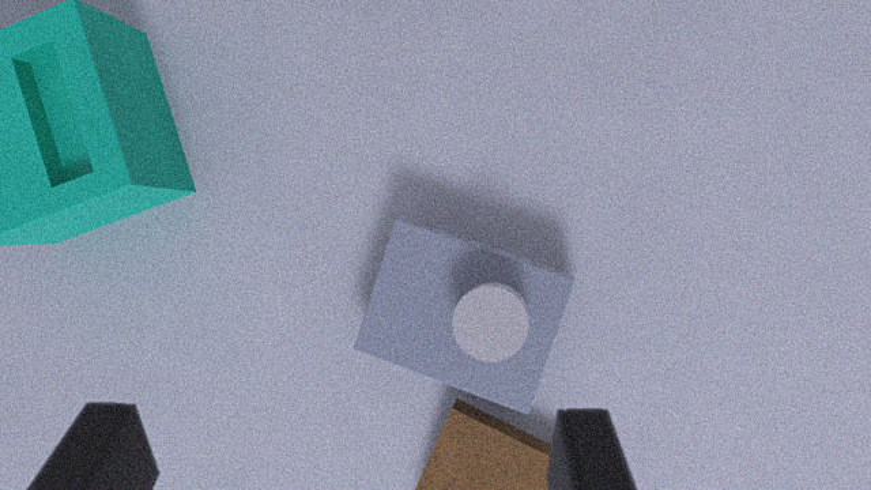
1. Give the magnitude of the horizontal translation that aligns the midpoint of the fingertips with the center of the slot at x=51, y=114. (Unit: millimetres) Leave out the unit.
201
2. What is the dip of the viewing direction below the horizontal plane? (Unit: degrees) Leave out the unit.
81
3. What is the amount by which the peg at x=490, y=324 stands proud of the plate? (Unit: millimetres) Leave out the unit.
18
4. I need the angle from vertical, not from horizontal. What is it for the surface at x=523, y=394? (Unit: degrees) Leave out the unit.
90
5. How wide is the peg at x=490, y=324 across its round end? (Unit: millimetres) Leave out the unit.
31
